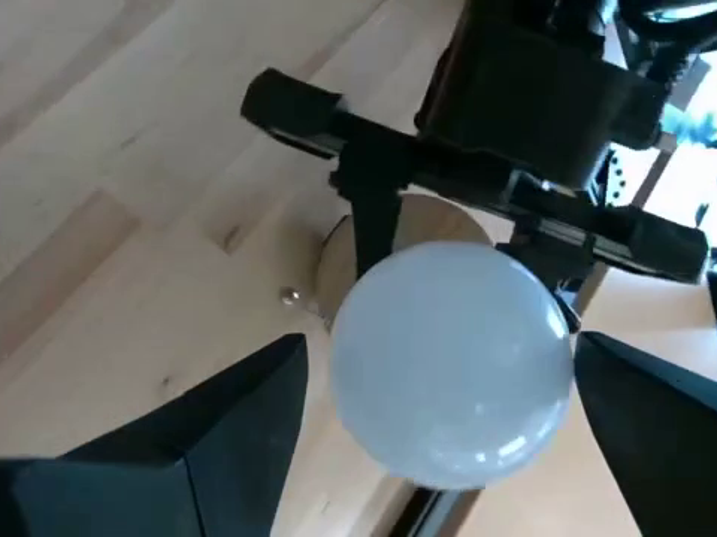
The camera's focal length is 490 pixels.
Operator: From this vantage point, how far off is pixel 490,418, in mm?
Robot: I'd estimate 100 millimeters.
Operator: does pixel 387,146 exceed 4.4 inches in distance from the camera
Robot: Yes.
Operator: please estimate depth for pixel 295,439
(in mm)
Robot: Depth: 97 millimeters.
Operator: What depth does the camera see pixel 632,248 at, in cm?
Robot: Looks like 16.9 centimeters.
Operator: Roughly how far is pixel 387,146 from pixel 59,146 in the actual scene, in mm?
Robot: About 201 millimeters.
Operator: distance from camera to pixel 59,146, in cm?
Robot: 27.7 centimeters.
